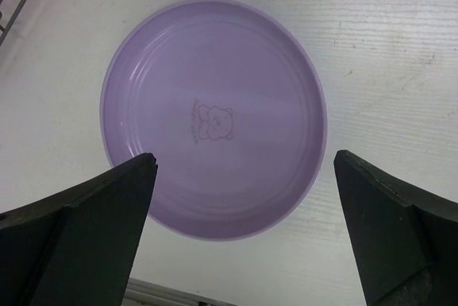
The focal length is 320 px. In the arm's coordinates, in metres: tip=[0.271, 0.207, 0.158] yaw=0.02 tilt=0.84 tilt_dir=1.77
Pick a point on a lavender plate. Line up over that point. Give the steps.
Lavender plate: at (212, 89)
Where the gripper would land: (278, 132)
Gap right in the picture ≈ -0.057 m
Gap up in the picture ≈ 0.037 m
Picture right, in the arm's axes = (cos(yaw), sin(yaw)) = (cos(0.02), sin(0.02)) = (1.000, 0.020)
Picture up, in the arm's axes = (-sin(yaw), cos(yaw)) = (-0.020, 1.000)
Move = gap right × picture right + gap up × picture up = -0.057 × (1.000, 0.020) + 0.037 × (-0.020, 1.000) = (-0.058, 0.036) m
Target = tip + move = (0.271, 0.207) + (-0.058, 0.036) = (0.213, 0.243) m
Length of the move = √((-0.058)² + 0.036²) = 0.068 m
Lined up already (within 0.02 m)? 0.068 ≥ 0.02, so no
